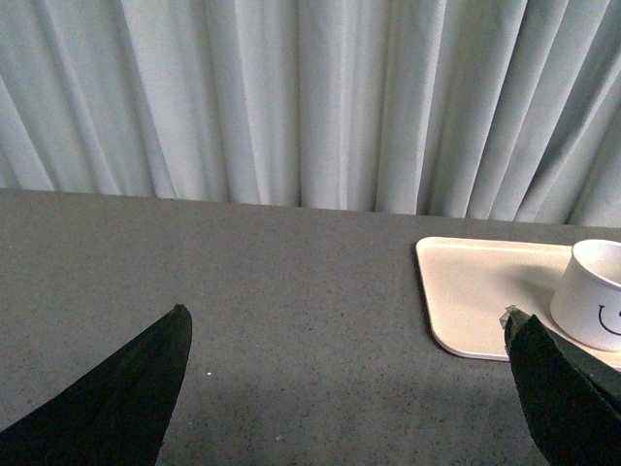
Tell me the distance from the viewpoint to the surface at (307, 117). Reply in plain English.
615 millimeters or so.

Guess how far the surface at (40, 168) is from the lens. Reply in plain English.
Approximately 725 millimeters.

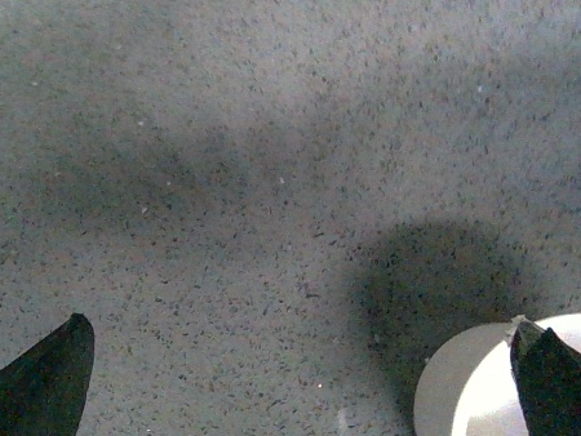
Tell me the distance from the viewpoint to the surface at (81, 114). Reply in plain English.
306 millimeters or so.

Guess how far the surface at (154, 239) is from the lens. Reply in plain English.
Approximately 280 millimeters.

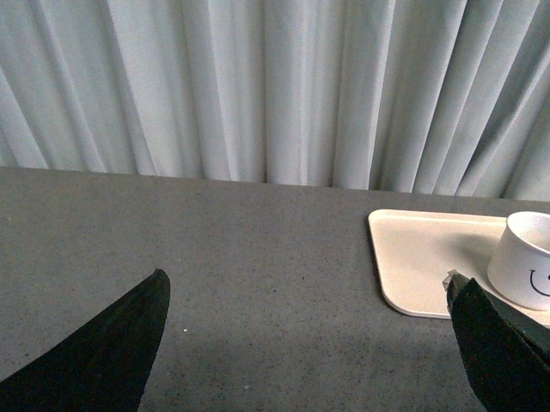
Tell me the distance from the viewpoint to the surface at (522, 101). Reply in plain English.
548 millimeters or so.

Guess how far the surface at (498, 390) is from the lens. Reply in plain English.
Approximately 79 millimeters.

